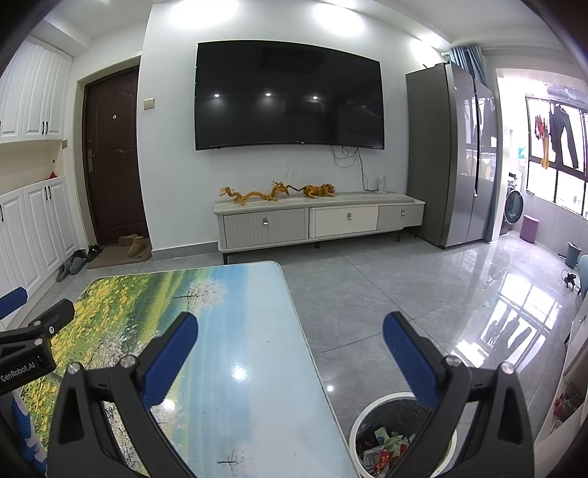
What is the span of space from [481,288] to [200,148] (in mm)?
2179

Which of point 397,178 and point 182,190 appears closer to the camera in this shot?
point 182,190

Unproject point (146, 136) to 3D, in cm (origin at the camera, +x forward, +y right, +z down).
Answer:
(125.9, -105.5, -81.2)

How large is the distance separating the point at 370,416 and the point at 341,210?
4.632ft

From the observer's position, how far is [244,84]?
1.26 metres

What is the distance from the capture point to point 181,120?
4.231ft

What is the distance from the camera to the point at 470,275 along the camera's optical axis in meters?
1.29

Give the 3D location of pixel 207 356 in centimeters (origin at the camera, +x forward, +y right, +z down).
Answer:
(30.3, -12.9, 16.8)

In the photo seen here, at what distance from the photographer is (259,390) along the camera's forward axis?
0.831ft

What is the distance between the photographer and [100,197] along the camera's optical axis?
1739 mm

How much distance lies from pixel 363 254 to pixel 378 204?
41.7 cm

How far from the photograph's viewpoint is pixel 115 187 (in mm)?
1768

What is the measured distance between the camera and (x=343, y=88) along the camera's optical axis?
4.717 ft

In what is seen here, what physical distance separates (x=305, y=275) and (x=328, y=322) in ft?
1.49

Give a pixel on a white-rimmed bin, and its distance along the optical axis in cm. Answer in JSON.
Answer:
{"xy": [362, 416], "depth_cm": 35.5}

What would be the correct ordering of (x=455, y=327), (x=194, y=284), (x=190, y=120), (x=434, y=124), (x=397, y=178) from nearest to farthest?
(x=194, y=284) < (x=455, y=327) < (x=190, y=120) < (x=434, y=124) < (x=397, y=178)

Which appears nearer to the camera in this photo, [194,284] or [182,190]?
[194,284]

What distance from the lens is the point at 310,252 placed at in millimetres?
1713
